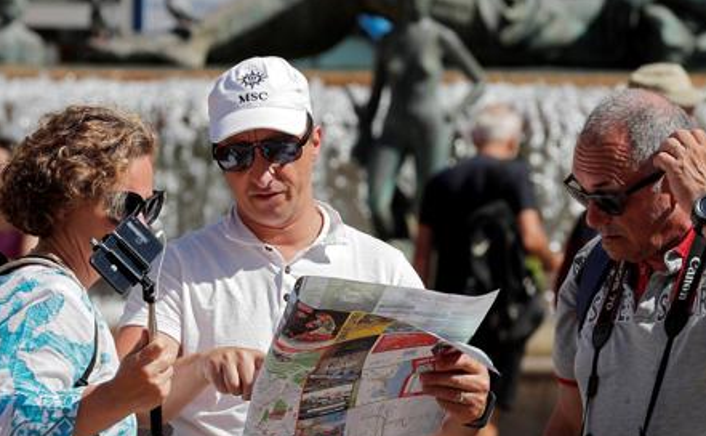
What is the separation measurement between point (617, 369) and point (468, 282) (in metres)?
7.01

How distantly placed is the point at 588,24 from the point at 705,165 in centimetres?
1528

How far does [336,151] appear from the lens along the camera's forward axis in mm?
18453

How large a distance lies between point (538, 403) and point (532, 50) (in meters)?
7.50

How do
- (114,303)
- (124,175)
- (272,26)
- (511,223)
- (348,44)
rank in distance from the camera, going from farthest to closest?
(348,44) > (272,26) > (114,303) > (511,223) > (124,175)

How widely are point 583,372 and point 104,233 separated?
3.18 feet

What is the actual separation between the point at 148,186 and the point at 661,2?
1514cm

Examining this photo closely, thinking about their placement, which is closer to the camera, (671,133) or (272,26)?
(671,133)

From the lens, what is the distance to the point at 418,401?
5.61 metres

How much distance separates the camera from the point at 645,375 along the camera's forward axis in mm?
5426

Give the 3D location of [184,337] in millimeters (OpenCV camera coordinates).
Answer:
(-322, 228, 5821)

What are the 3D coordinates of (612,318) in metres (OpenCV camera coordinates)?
(0.48, 0.18, 5.59)

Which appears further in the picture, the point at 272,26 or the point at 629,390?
the point at 272,26

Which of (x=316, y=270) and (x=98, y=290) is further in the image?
(x=98, y=290)

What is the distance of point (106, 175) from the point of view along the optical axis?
208 inches

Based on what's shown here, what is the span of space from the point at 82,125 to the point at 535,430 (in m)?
8.10

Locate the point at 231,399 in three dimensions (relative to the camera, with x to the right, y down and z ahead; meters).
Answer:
(-0.23, 0.35, 5.79)

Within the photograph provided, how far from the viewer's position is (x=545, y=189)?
58.5 feet

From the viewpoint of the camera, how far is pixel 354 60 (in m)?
24.8

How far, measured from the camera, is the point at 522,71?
20.1 metres

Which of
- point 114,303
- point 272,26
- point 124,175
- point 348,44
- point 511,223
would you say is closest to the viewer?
point 124,175

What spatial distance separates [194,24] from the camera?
21311 millimetres

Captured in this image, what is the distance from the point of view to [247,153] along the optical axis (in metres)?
5.83
